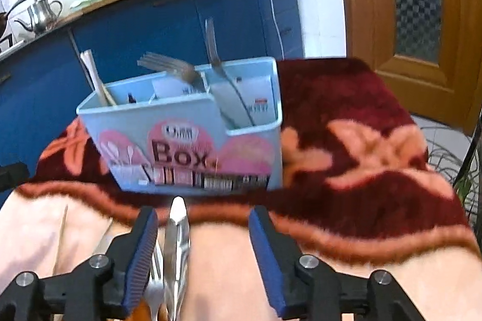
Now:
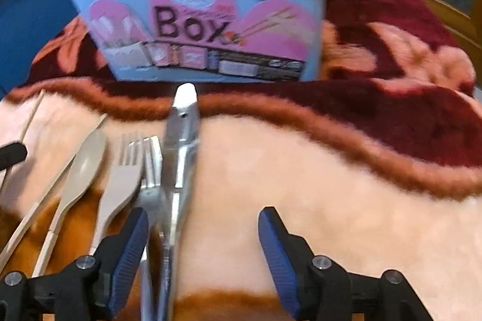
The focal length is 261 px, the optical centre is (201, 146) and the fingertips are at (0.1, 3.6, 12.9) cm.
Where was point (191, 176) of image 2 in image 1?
[186, 271]
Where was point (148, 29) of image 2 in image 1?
[147, 155]
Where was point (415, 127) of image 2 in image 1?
[359, 214]
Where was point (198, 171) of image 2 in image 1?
[190, 267]
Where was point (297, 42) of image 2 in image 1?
[261, 162]
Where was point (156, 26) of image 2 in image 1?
[154, 154]
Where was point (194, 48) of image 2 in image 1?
[183, 169]
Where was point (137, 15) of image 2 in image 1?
[138, 145]
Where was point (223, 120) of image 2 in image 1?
[208, 227]
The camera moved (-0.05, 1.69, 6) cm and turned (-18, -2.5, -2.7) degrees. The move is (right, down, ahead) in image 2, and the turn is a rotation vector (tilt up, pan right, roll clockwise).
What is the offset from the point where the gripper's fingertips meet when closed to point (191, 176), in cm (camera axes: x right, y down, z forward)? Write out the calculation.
Same point in image 1: (186, 271)
Lens distortion: too large to triangulate
Depth ≈ 15.0 cm
Right of the camera = (x − centre x) × depth ÷ focal length = (191 − 201) × 15.0 ÷ 261 = -0.6 cm
Down from the camera = (y − centre y) × depth ÷ focal length = (176 − 146) × 15.0 ÷ 261 = 1.7 cm
Offset = (right, down, depth) − fingertips = (-0.6, 1.7, 15.0) − (0.1, 3.6, 12.9) = (-0.7, -1.9, 2.1) cm
Between the fingers? no
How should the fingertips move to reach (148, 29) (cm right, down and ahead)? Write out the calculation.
Same point in image 1: (147, 155)
Lens distortion: too large to triangulate
Depth ≈ 17.2 cm
Right of the camera ≈ -3.8 cm
Down from the camera ≈ -8.5 cm
Offset = (right, down, depth) − fingertips = (-3.8, -8.5, 17.2) − (0.1, 3.6, 12.9) = (-3.9, -12.1, 4.3) cm
Between the fingers? no
